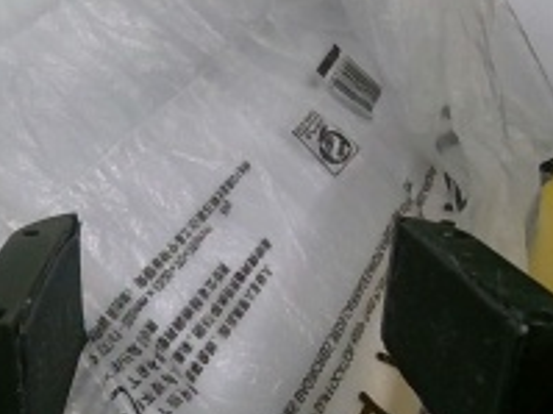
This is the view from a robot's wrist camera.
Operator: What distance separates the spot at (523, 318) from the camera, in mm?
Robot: ~80 mm
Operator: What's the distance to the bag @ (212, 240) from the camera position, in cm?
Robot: ~17.5 cm
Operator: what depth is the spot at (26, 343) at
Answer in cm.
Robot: ~7.0 cm
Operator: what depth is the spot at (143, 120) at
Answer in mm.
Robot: ~182 mm
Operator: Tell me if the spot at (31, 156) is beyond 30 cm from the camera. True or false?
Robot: False
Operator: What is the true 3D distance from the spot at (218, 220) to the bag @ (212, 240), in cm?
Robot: ~0.7 cm
